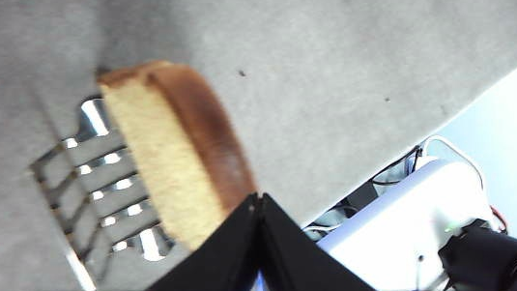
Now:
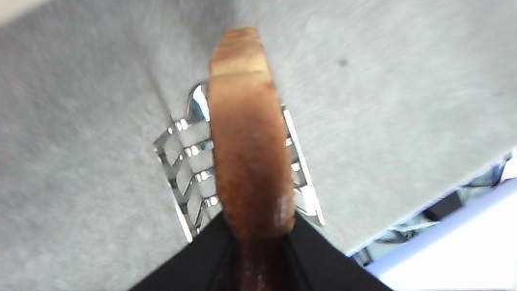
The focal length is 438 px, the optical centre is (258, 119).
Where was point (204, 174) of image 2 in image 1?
[97, 193]
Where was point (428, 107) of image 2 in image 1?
[324, 114]
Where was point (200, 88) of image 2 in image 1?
[91, 102]
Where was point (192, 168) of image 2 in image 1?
[86, 187]
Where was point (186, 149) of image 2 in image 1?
[78, 167]
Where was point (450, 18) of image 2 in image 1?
[340, 30]
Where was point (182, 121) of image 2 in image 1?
[70, 138]
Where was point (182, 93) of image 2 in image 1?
[71, 108]
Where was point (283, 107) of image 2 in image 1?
hidden
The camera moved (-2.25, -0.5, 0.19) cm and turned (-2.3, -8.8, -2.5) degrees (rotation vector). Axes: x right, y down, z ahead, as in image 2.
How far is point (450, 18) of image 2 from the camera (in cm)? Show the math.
Same point in image 1: (340, 30)
Lens distortion: small
Without the rotation = (340, 30) rotated by (2.3, 8.8, 2.5) degrees = (418, 13)
Parallax in x = 418 - 450 = -32 px
Pixels from centre = 418 - 258 = 160 px
Depth = (focal length * move right - pixels from centre * move ahead) / parallax = (438 * (-2.25) - 160 * 0.19) / (-32) = (-985.5 - 30.4) / (-32) = -1015.9 / (-32) = 31.7 cm
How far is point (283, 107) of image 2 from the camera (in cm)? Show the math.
Same point in image 1: hidden, so can't triangulate
Depth: about 30.6 cm
